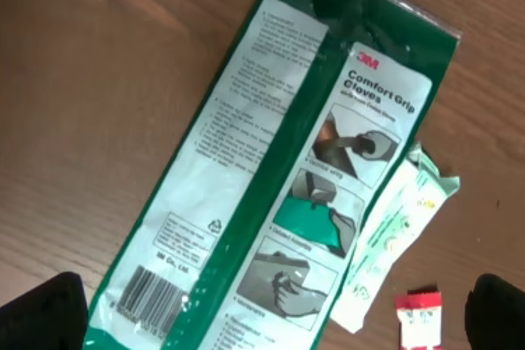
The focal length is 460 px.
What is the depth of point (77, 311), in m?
0.100
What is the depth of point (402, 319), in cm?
31.5
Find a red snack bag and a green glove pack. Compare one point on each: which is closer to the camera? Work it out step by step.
Red snack bag: pixel (417, 307), depth: about 31.8 cm
Green glove pack: pixel (219, 291), depth: about 27.6 cm
Depths: 27.6 < 31.8
Closer to the camera: green glove pack
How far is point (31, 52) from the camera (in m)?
0.293
